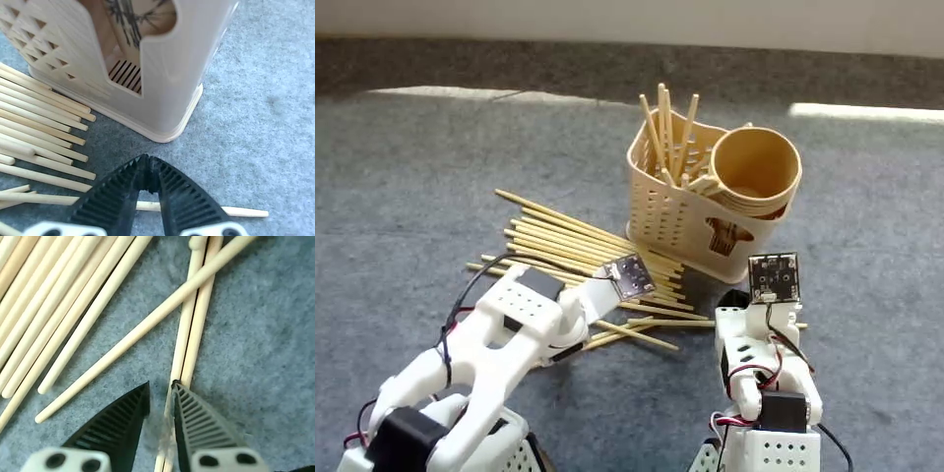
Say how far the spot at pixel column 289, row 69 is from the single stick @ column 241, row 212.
approx. 14 cm

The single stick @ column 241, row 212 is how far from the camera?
approx. 15 cm

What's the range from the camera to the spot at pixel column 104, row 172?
approx. 16 cm

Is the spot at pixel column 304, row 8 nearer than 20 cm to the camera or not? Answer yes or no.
no

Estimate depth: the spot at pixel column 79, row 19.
approx. 9 cm

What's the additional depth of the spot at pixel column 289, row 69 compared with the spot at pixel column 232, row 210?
approx. 6 cm

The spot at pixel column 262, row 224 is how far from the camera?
approx. 15 cm

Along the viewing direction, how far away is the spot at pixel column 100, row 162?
approx. 16 cm

